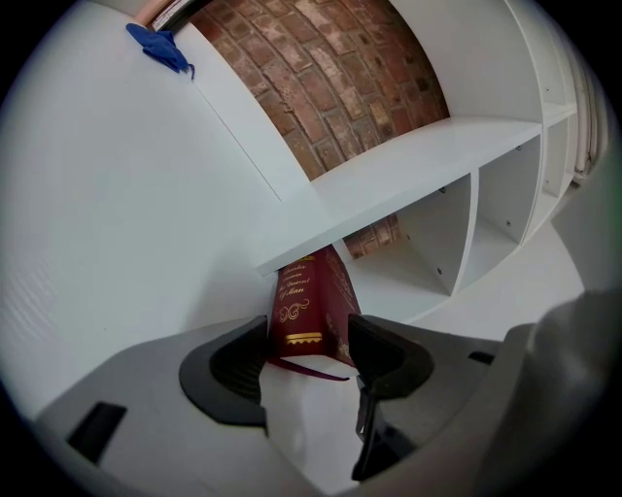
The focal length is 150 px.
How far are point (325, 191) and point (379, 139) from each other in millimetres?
279

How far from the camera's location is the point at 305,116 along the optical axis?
0.276 m

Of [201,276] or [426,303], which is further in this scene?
[426,303]

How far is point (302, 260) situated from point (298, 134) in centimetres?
32.7

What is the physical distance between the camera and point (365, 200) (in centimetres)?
12.2

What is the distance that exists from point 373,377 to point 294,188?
32.1 cm

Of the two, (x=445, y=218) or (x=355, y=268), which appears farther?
(x=355, y=268)

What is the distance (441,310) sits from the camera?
0.227 metres

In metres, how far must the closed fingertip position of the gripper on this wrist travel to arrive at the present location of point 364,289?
0.270

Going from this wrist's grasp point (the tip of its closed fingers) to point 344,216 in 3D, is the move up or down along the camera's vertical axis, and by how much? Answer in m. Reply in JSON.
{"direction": "up", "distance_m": 0.079}

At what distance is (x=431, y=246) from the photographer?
23.5 centimetres

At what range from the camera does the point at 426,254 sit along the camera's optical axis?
27.1 cm

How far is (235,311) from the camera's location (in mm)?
108

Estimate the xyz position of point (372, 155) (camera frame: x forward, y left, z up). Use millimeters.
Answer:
(218, -108, 157)

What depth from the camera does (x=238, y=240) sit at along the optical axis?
0.485ft

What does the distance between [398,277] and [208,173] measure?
403mm

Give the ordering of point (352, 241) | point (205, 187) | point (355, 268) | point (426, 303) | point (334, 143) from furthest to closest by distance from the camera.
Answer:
point (352, 241)
point (355, 268)
point (334, 143)
point (426, 303)
point (205, 187)

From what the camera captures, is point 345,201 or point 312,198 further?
point 312,198

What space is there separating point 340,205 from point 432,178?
86mm

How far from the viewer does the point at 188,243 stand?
0.095m

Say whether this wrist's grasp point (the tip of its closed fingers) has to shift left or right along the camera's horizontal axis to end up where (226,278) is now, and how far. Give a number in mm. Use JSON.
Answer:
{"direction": "left", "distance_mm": 80}

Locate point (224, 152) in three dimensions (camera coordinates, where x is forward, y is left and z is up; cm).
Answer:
(18.7, 13.6, 14.8)

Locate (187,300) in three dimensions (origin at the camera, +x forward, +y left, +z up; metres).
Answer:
(0.077, 0.082, -0.036)

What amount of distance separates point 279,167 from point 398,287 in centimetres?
36.7

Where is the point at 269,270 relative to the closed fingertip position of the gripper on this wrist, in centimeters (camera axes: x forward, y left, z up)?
(3.2, 4.9, 3.0)

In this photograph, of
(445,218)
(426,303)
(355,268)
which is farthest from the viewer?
(355,268)

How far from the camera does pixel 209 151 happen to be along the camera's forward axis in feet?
0.511
